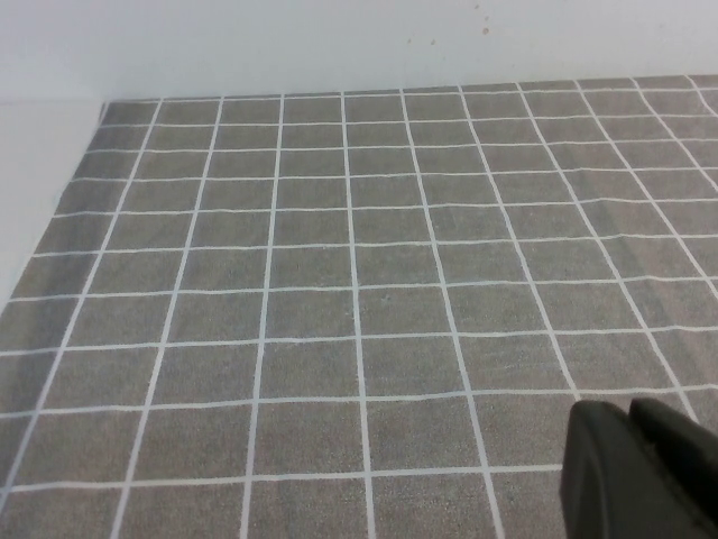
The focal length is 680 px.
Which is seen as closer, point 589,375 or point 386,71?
point 589,375

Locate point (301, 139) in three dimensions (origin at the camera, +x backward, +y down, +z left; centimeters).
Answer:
(-53.7, -11.0, 4.2)

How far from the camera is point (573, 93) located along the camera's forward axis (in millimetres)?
603

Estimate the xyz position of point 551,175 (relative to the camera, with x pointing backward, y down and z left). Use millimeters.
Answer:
(-493, -74, -142)

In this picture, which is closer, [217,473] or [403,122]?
[217,473]

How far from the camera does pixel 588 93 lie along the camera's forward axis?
602 mm

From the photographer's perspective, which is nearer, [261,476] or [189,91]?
[261,476]

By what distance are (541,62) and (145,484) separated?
0.488m

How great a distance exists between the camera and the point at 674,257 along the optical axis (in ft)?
1.367

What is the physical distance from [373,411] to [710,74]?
500 mm

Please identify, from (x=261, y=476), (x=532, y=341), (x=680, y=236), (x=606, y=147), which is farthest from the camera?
(x=606, y=147)

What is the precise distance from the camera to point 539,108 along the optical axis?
579 mm

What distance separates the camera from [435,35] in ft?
1.895

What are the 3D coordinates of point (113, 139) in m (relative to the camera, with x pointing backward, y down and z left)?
(-0.534, -0.109, 0.189)

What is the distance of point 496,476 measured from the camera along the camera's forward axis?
0.293 meters

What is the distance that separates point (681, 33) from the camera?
58.8cm

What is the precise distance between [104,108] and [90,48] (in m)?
0.048

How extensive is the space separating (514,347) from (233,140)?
0.292 m

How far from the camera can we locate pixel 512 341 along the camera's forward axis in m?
0.358

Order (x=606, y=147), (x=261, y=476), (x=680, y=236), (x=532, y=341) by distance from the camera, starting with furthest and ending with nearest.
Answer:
(x=606, y=147)
(x=680, y=236)
(x=532, y=341)
(x=261, y=476)

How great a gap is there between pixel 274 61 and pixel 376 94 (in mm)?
93

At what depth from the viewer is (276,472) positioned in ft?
0.967

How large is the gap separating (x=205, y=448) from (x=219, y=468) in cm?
1.3
